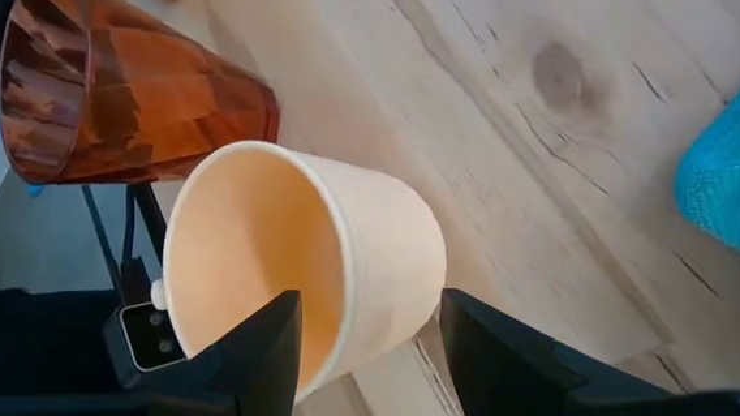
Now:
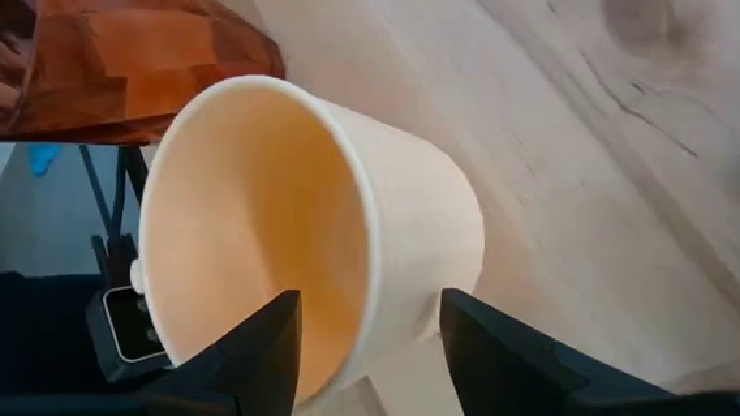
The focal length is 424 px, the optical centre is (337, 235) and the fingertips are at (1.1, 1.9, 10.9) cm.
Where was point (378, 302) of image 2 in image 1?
[353, 312]
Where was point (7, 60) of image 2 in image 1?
[53, 121]
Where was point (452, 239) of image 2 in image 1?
[417, 258]
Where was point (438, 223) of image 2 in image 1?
[403, 247]
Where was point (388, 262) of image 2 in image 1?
[361, 280]
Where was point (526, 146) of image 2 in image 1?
[479, 183]
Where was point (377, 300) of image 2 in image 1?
[352, 311]
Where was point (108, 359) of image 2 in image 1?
[125, 369]
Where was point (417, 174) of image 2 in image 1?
[386, 209]
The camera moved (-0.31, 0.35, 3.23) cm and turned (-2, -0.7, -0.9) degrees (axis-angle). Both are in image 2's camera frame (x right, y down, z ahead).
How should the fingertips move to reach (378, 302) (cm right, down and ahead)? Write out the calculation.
Match in image 1: (353, 312)
Lens distortion: small
Without the rotation = (353, 312) rotated by (2, 0.7, 0.9) degrees = (357, 297)
Parallax in x = 357 - 378 = -21 px
Pixels from centre = 357 - 337 = 20 px
Depth = (focal length · move right - pixels from centre · move ahead) / parallax = (424 · (-0.31) - 20 · 3.23) / (-21) = (-131.44 - 64.6) / (-21) = -196.04 / (-21) = 9.3 cm
Right of the camera = (x - centre x) · depth / focal length = (378 - 337) · 9.3 / 424 = 0.9 cm
Down from the camera = (y - centre y) · depth / focal length = (302 - 235) · 9.3 / 424 = 1.5 cm
Offset = (right, down, depth) - fingertips = (0.9, 1.5, 9.3) - (1.1, 1.9, 10.9) = (-0.2, -0.4, -1.6) cm
Is that point where the fingertips would close? yes
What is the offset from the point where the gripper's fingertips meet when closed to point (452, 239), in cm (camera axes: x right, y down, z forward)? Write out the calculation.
Match in image 1: (417, 258)
Lens distortion: small
Without the rotation = (417, 258) rotated by (2, 0.7, 0.9) degrees = (422, 245)
Parallax in x = 422 - 452 = -30 px
Pixels from centre = 422 - 337 = 85 px
Depth = (focal length · move right - pixels from centre · move ahead) / parallax = (424 · (-0.31) - 85 · 3.23) / (-30) = (-131.44 - 274.55) / (-30) = -405.99 / (-30) = 13.5 cm
Right of the camera = (x - centre x) · depth / focal length = (452 - 337) · 13.5 / 424 = 3.7 cm
Down from the camera = (y - centre y) · depth / focal length = (239 - 235) · 13.5 / 424 = 0.1 cm
Offset = (right, down, depth) - fingertips = (3.7, 0.1, 13.5) - (1.1, 1.9, 10.9) = (2.6, -1.8, 2.6) cm
Is that point where the fingertips would close? no
